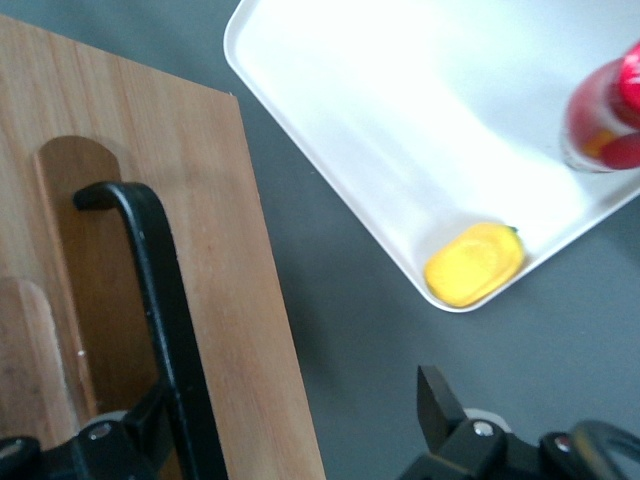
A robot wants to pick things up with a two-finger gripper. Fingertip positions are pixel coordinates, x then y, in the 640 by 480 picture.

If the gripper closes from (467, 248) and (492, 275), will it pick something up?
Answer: No

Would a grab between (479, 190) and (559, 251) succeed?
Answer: No

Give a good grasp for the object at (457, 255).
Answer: [[450, 225], [513, 299]]

